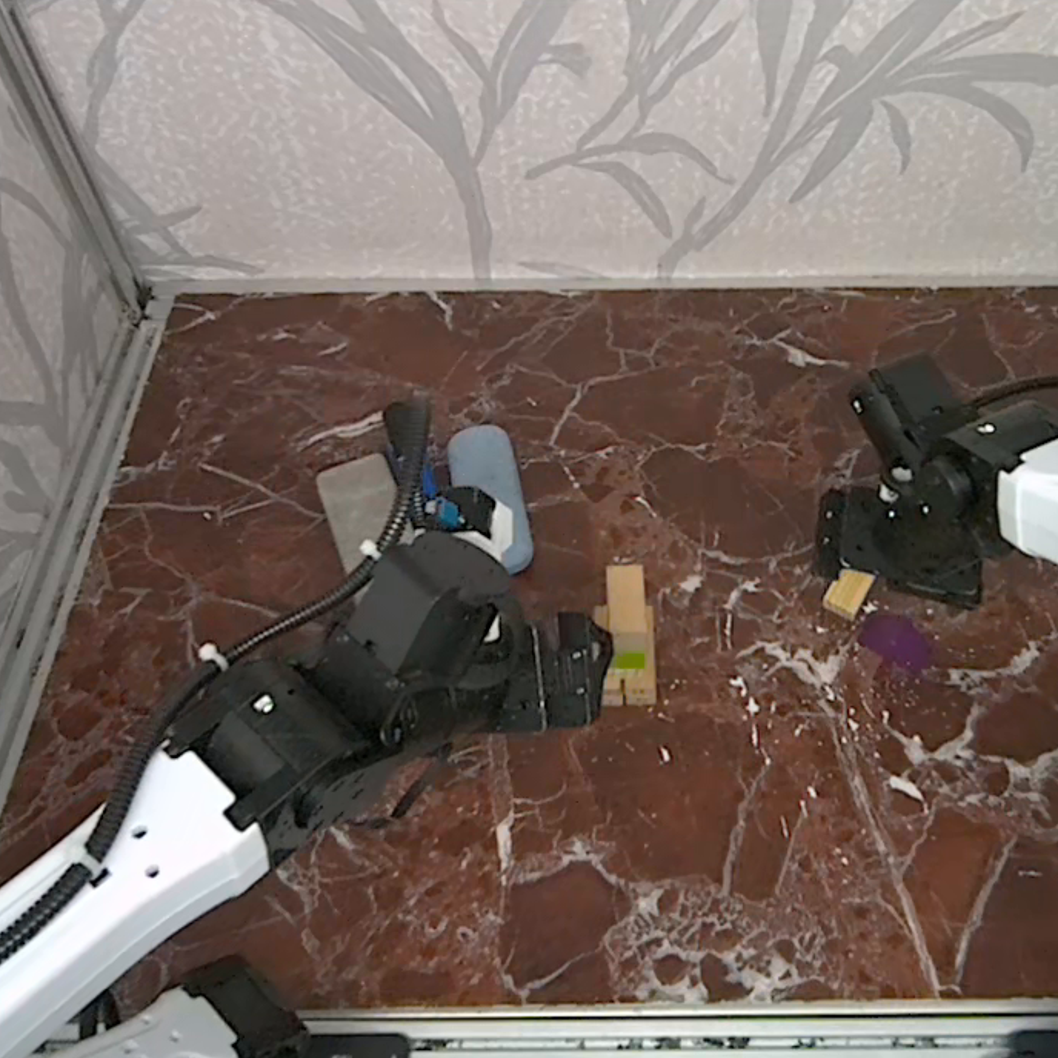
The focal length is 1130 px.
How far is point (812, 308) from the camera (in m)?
1.230
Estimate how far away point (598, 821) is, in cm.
87.6
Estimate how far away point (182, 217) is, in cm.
120.5
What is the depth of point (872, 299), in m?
1.245
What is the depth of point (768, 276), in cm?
127.0
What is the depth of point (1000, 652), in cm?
96.6
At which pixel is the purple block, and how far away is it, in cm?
(898, 638), 95.5 cm
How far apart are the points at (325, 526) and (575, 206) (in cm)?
42.5
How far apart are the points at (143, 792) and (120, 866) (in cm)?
3.3
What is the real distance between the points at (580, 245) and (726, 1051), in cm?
77.9
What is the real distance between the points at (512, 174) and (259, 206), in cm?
27.4
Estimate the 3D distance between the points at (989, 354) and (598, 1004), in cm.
73.4
